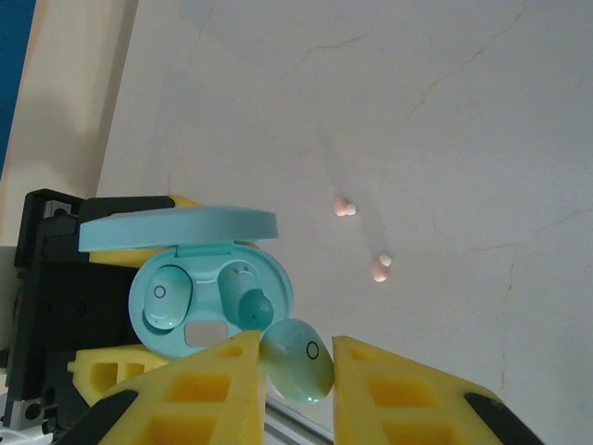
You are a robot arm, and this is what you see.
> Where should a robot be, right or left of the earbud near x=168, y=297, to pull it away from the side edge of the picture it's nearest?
right
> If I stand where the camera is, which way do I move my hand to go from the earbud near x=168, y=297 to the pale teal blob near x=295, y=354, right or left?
right
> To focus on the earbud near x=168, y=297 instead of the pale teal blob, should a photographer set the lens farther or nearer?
farther
